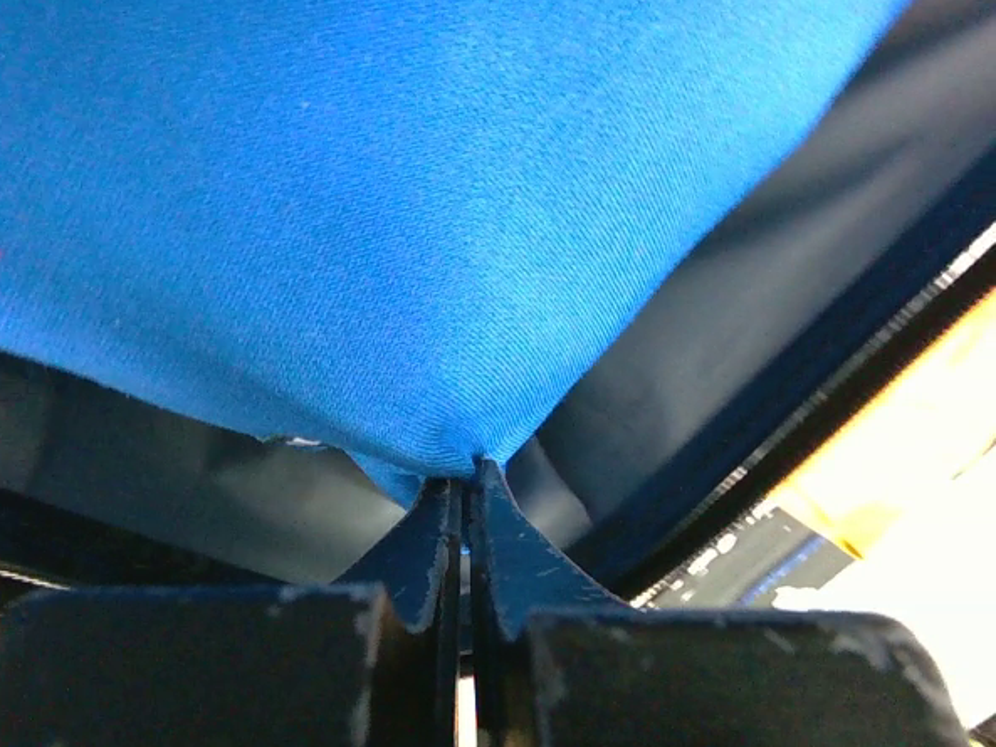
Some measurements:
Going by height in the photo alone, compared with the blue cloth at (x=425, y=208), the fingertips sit lower.
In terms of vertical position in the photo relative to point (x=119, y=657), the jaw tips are further up.
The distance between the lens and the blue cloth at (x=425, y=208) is 12 cm.
